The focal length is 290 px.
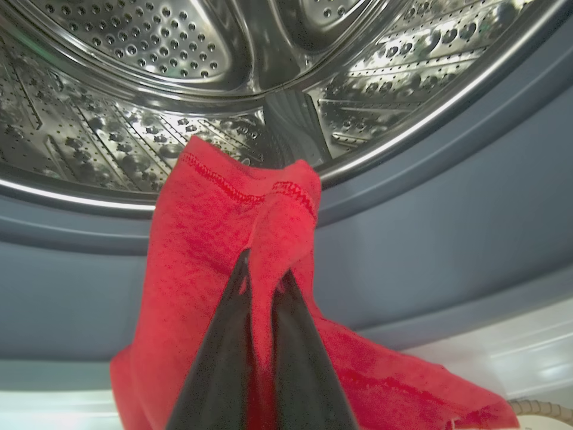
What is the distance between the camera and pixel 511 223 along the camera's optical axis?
9.6 cm

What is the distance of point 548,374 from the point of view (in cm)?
14.2

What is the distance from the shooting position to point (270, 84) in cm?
35.9

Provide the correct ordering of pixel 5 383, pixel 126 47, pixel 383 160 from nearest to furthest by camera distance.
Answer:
pixel 5 383 → pixel 383 160 → pixel 126 47

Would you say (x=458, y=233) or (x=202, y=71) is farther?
(x=202, y=71)

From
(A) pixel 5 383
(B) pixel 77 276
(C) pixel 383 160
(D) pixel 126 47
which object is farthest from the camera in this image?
(D) pixel 126 47

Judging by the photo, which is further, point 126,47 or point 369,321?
point 126,47

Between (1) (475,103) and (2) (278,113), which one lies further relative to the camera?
(2) (278,113)

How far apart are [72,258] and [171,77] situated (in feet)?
0.911

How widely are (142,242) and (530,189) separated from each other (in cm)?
15.8

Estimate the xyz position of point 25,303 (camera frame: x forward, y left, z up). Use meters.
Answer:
(0.101, 0.100, -0.034)

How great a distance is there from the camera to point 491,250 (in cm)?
9.7

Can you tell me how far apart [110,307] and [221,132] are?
266 millimetres

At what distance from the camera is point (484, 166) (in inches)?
4.32

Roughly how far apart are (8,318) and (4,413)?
3.13 inches

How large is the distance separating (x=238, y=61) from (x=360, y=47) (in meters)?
0.142

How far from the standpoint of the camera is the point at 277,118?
334 millimetres

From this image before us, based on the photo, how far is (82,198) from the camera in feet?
0.475

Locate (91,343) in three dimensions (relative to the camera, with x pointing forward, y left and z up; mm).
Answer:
(103, 74, -49)

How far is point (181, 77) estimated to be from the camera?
0.331 metres

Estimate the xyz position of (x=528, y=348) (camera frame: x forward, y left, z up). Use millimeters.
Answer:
(140, -111, -62)

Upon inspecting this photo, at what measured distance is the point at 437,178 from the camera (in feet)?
0.404

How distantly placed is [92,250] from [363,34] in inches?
13.52
